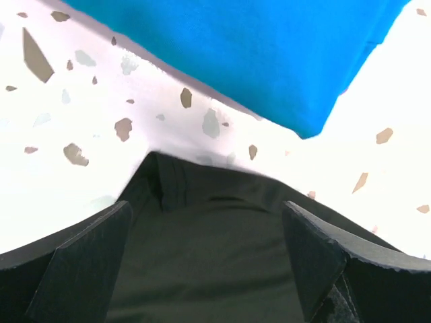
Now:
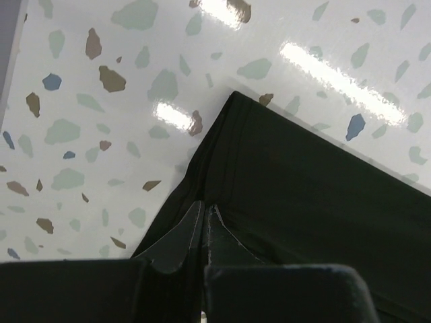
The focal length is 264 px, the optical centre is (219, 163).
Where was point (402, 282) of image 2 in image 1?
out of view
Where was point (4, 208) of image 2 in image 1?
out of view
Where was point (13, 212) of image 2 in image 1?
out of view
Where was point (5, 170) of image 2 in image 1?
out of view
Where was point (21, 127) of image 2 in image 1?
out of view
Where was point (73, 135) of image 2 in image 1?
out of view
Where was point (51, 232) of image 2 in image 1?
out of view
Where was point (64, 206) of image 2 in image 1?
out of view
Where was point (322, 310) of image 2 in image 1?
on the gripper
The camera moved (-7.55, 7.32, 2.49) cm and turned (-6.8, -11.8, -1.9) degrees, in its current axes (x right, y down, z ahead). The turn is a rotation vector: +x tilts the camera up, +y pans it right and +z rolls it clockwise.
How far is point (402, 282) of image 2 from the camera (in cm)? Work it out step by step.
Match in image 1: out of view, so can't triangulate
Depth ~ 25.5 cm
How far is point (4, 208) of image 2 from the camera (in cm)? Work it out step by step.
Match in image 1: out of view, so can't triangulate
Depth ~ 25.1 cm
